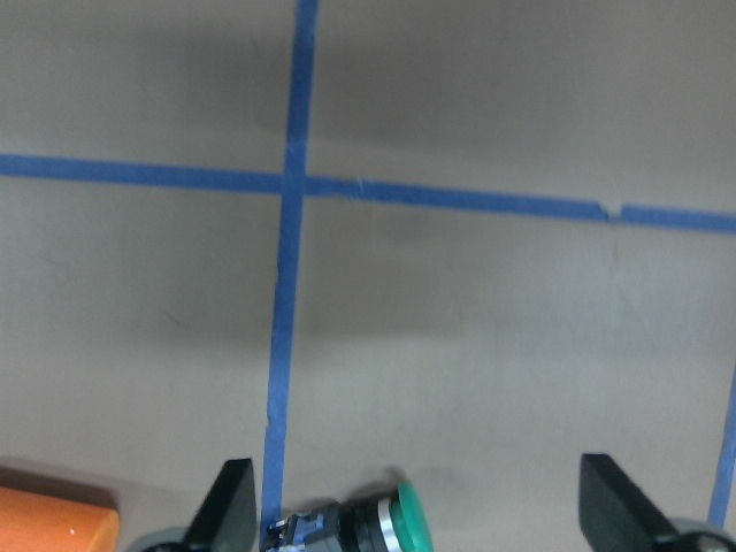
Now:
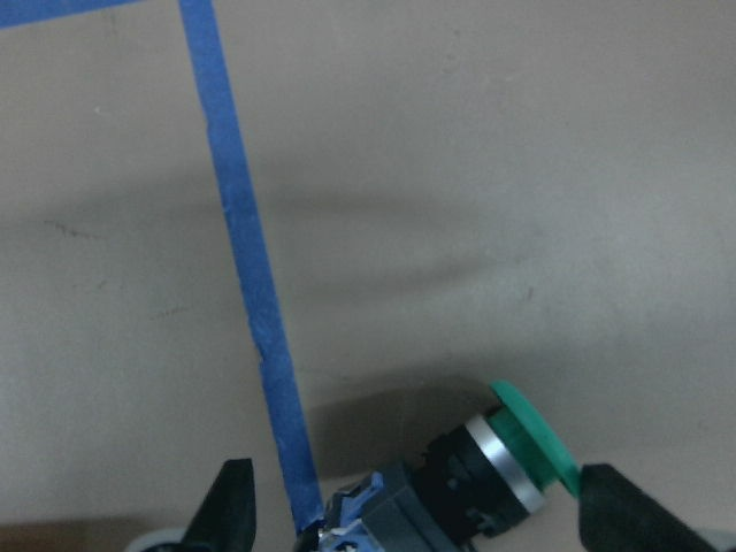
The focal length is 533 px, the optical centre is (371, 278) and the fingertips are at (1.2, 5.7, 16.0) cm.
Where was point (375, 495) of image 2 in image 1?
[316, 531]
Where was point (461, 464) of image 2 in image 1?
[368, 533]
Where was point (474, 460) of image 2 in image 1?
[374, 532]
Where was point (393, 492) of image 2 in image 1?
[327, 536]
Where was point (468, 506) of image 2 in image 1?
out of view
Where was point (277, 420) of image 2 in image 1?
[267, 461]
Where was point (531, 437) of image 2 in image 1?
[406, 524]
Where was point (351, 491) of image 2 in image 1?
[303, 516]
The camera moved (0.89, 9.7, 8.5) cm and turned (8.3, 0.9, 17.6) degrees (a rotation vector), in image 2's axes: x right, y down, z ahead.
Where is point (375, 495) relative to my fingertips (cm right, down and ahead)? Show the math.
In image 1: (316, 531)
Lens distortion: small
With the camera's turn undone = (316, 531) rotated by (-8.3, -0.9, -17.6) degrees = (401, 639)
Parallax in y = 639 − 495 = 144 px
Pixels from centre = 639 − 278 = 361 px
Depth = (focal length × move down − pixels from centre × move ahead) / parallax = (533 × 9.7 − 361 × 8.5) / 144 = (5170.1 − 3068.5) / 144 = 2101.6 / 144 = 14.6 cm
Right of the camera = (x − centre x) × depth / focal length = (375 − 371) × 14.6 / 533 = 0.1 cm
Down from the camera = (y − centre y) × depth / focal length = (495 − 278) × 14.6 / 533 = 5.9 cm
From the fingertips = (right, down, depth) − fingertips = (0.1, 5.9, 14.6) − (1.2, 5.7, 16.0) = (-1.1, 0.2, -1.4) cm
Between the fingers? yes
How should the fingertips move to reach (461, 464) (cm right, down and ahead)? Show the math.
In image 1: (368, 533)
Lens distortion: small
With the camera's turn undone = (368, 533) rotated by (-8.3, -0.9, -17.6) degrees = (455, 623)
Parallax in y = 623 − 464 = 159 px
Pixels from centre = 623 − 278 = 345 px
Depth = (focal length × move down − pixels from centre × move ahead) / parallax = (533 × 9.7 − 345 × 8.5) / 159 = (5170.1 − 2932.5) / 159 = 2237.6 / 159 = 14.1 cm
Right of the camera = (x − centre x) × depth / focal length = (461 − 371) × 14.1 / 533 = 2.4 cm
Down from the camera = (y − centre y) × depth / focal length = (464 − 278) × 14.1 / 533 = 4.9 cm
From the fingertips = (right, down, depth) − fingertips = (2.4, 4.9, 14.1) − (1.2, 5.7, 16.0) = (1.2, -0.8, -1.9) cm
Between the fingers? maybe
